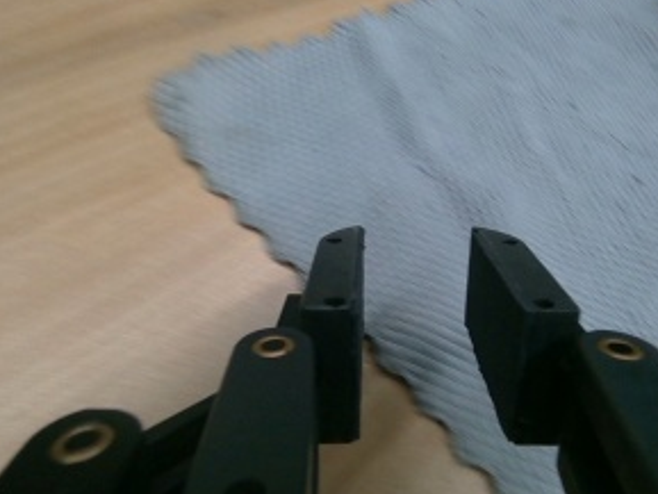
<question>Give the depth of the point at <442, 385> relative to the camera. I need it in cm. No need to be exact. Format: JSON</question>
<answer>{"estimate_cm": 12}</answer>
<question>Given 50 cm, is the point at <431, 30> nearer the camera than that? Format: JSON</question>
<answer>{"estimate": true}</answer>
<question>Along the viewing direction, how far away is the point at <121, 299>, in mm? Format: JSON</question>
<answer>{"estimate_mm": 122}</answer>
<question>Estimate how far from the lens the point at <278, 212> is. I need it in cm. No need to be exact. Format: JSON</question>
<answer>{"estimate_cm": 14}</answer>
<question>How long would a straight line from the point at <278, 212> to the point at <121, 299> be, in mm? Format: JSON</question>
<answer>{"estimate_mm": 45}</answer>
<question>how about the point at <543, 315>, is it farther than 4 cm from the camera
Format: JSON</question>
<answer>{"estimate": true}</answer>
